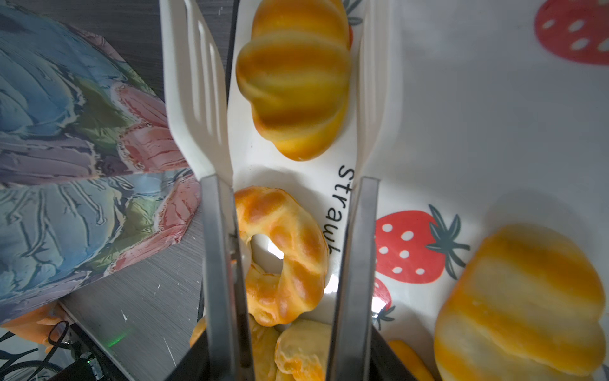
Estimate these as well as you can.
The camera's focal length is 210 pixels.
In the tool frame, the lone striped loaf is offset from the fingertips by 0.003 metres right, 0.087 metres up and 0.065 metres forward.
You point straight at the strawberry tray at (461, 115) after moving 0.093 metres right and 0.071 metres up.
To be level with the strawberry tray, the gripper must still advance 0.056 metres.
